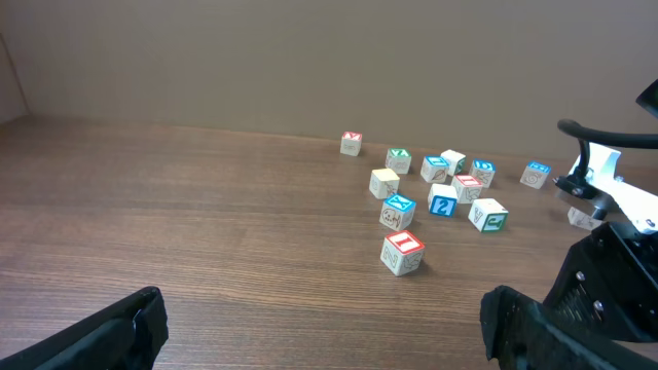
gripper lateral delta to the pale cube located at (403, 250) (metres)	right 0.07
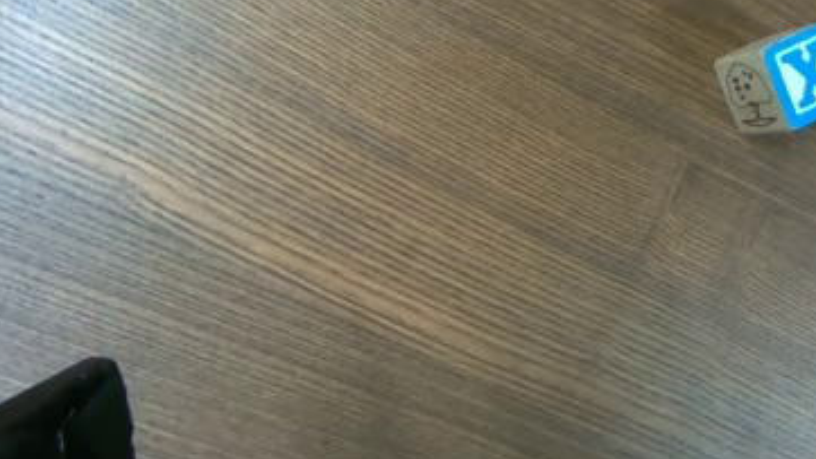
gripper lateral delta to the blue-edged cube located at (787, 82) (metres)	right 0.10
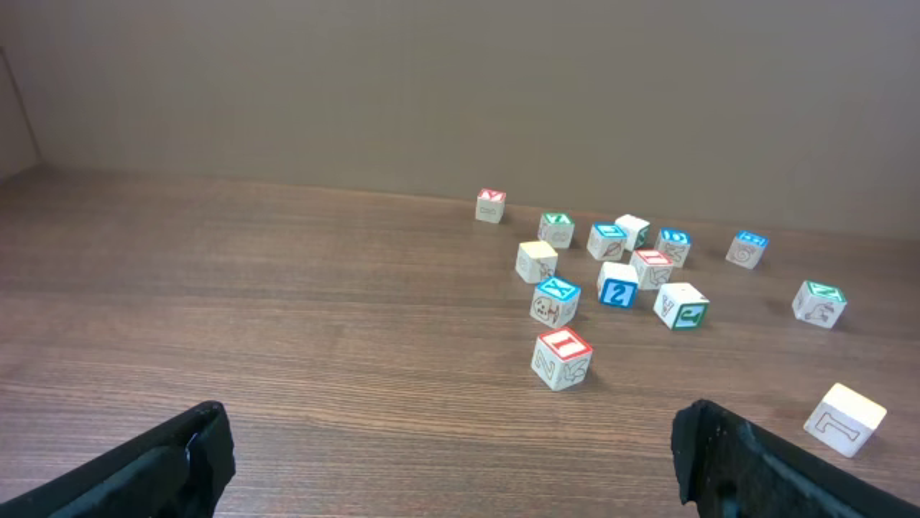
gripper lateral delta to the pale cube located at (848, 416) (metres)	right 0.26
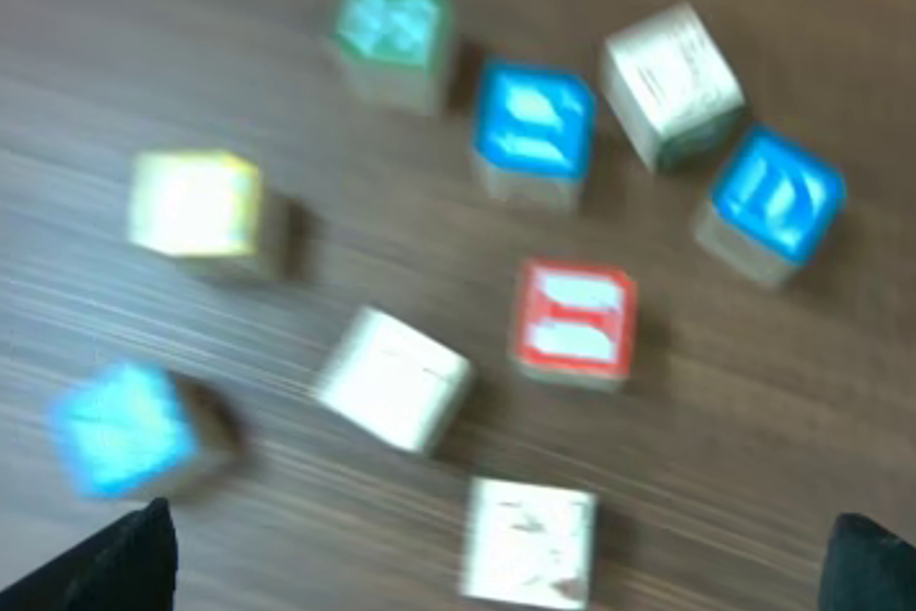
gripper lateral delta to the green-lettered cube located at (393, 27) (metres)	left 0.03
